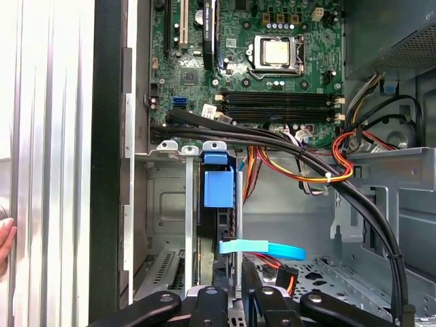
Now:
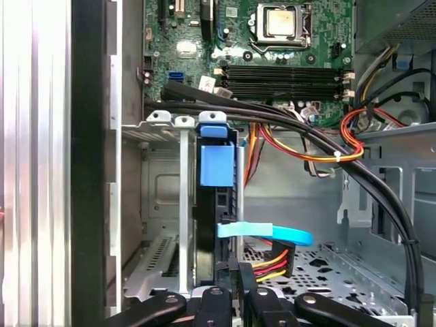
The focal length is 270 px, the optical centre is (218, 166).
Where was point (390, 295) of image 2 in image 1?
[377, 306]
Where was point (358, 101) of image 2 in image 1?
[349, 124]
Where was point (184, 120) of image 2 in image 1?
[189, 149]
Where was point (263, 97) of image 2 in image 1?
[261, 121]
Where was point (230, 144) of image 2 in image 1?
[230, 169]
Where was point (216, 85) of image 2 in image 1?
[217, 110]
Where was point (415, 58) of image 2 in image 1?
[401, 84]
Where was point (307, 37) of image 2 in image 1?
[301, 65]
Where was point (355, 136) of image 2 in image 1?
[346, 156]
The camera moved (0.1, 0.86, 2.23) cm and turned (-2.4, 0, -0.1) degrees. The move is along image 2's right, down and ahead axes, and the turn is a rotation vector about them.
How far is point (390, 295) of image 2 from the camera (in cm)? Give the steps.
Match in image 1: (377, 306)
Lens distortion: small
Without the rotation = (377, 306) rotated by (2.4, 0, 0.1) degrees = (374, 292)
Parallax in x = 374 − 390 = -16 px
Pixels from centre = 374 − 218 = 156 px
Depth = (focal length × move right − pixels from centre × move ahead) / parallax = (270 × 0.1 − 156 × 2.23) / (-16) = (27 − 347.88) / (-16) = -320.88 / (-16) = 20.1 cm
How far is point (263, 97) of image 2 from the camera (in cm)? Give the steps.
Match in image 1: (261, 121)
Lens distortion: small
Without the rotation = (261, 121) rotated by (2.4, 0, 0.1) degrees = (261, 109)
Parallax in y = 109 − 97 = 12 px
Pixels from centre = 109 − 166 = -57 px
Depth = (focal length × move down − pixels from centre × move ahead) / parallax = (270 × 0.86 − (-57) × 2.23) / 12 = (232.2 − (-127.11)) / 12 = 359.31 / 12 = 29.9 cm
